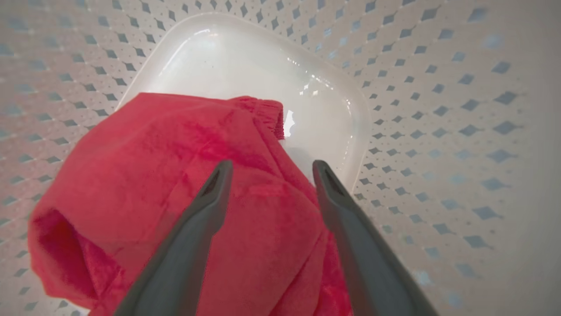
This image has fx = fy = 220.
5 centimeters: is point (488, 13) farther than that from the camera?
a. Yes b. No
a. Yes
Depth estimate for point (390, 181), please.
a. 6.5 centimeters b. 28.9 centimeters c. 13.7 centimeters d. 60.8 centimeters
c. 13.7 centimeters
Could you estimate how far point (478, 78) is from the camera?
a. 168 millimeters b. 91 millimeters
b. 91 millimeters
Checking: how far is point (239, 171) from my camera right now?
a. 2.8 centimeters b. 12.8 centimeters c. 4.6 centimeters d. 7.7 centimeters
b. 12.8 centimeters
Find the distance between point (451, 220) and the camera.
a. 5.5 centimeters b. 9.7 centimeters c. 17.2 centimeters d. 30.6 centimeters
b. 9.7 centimeters
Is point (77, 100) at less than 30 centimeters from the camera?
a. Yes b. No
a. Yes
